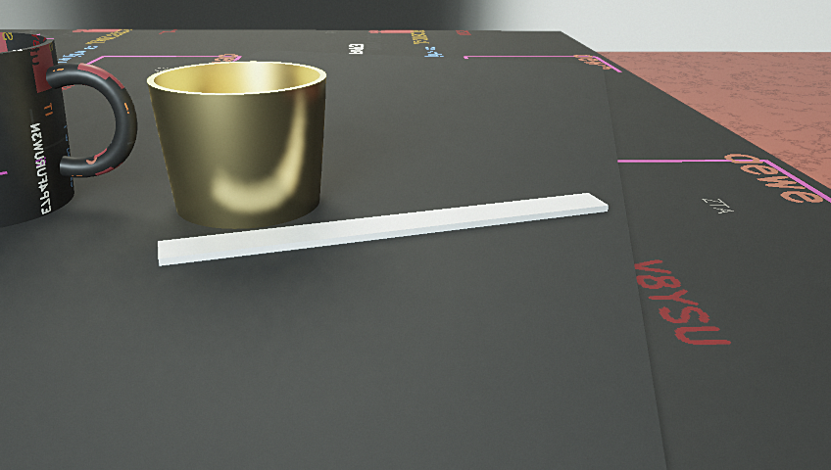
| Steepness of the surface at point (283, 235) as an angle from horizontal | 0° |
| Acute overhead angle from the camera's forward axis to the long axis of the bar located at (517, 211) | 71° |
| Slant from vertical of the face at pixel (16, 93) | 1° |
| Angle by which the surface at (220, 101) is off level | 86° |
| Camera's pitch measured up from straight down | 67° |
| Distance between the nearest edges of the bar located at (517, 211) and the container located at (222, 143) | 1.0 centimetres |
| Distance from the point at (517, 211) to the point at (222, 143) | 13.8 centimetres |
